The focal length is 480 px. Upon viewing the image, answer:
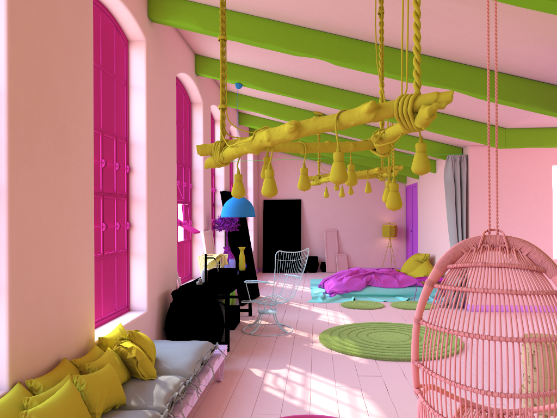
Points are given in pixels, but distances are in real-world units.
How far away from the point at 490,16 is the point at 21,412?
4.16m

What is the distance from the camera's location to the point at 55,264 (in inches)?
131

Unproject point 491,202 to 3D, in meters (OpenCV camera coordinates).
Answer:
(3.75, -0.22, 8.50)

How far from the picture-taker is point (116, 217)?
4826 mm

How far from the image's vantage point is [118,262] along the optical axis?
4902 mm

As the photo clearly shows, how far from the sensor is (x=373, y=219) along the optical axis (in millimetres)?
14607

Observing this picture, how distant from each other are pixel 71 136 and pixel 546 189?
311 inches

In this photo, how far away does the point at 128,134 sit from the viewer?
5124 mm

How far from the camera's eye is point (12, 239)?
285 centimetres

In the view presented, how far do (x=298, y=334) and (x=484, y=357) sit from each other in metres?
2.46

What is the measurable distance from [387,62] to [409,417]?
339 cm

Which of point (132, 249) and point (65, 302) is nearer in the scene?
point (65, 302)

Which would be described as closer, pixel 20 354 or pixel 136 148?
pixel 20 354

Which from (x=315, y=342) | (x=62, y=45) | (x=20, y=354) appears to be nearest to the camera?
(x=20, y=354)

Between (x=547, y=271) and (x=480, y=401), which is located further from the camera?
(x=480, y=401)

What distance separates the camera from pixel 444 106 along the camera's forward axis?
7.70 ft

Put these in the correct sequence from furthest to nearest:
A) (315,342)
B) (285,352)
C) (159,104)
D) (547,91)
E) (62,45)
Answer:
(315,342) > (285,352) > (159,104) > (547,91) > (62,45)

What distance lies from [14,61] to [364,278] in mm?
8357

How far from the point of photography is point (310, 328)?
7.31m

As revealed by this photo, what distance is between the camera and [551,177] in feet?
27.6

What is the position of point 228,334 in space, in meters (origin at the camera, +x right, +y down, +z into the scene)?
(-0.63, 1.51, 6.10)

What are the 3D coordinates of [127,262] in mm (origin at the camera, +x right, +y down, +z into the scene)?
(-1603, 508, 5105)

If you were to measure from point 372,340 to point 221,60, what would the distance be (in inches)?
169
